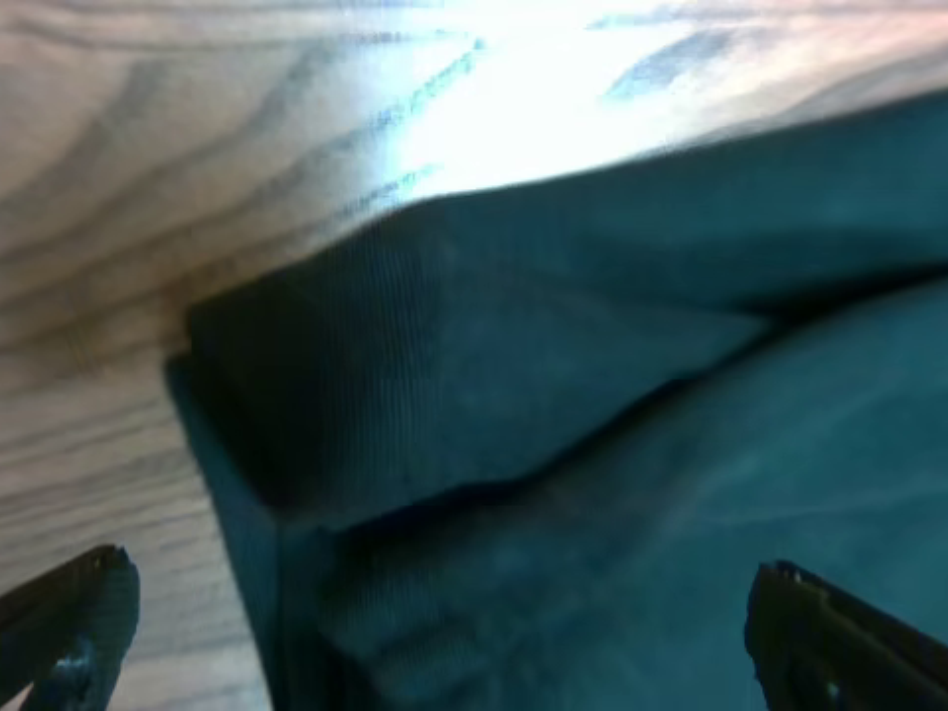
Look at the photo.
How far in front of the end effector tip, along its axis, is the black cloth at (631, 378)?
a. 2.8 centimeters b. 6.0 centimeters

b

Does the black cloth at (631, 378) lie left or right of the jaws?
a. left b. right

b

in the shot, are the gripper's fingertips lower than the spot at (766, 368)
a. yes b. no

a

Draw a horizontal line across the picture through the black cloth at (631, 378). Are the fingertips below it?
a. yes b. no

a

